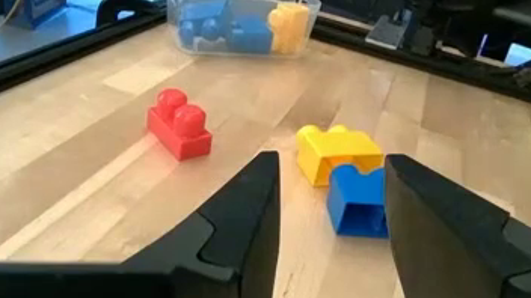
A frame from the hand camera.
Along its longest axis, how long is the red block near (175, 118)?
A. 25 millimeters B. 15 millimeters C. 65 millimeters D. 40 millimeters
C
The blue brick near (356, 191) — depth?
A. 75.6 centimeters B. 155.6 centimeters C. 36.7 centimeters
C
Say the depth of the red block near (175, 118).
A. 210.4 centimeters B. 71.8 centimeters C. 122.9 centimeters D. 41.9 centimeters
D
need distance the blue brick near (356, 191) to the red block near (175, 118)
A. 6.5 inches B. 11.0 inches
A
